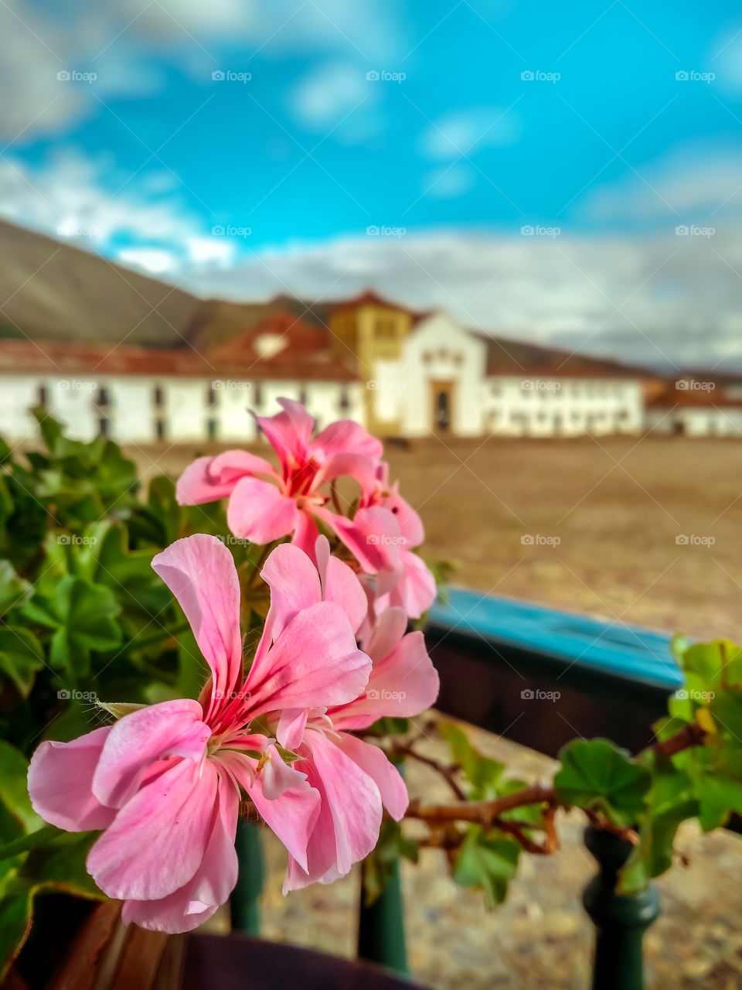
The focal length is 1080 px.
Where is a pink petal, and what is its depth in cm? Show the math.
Position in the image: (208, 602)
Opposite edges: (190, 537), (232, 691)
Span in pixels = sqrt((232 - 190)**2 + (691 - 537)**2) = 160 px
Real span ~ 2.5 cm
Distance from the camera = focal length * real span / span in pixels = 1080 * 2.5 / 160 = 16.9 cm
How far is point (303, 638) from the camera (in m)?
0.17
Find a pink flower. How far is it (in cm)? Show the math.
Position in the image: (201, 752)
Opposite edges: (115, 897), (296, 588)
Span in pixels = sqrt((296 - 115)**2 + (897 - 588)**2) = 358 px
Real span ~ 5.5 cm
Distance from the camera = focal length * real span / span in pixels = 1080 * 5.5 / 358 = 16.6 cm
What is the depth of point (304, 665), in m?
0.17
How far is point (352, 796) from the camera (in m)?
0.18
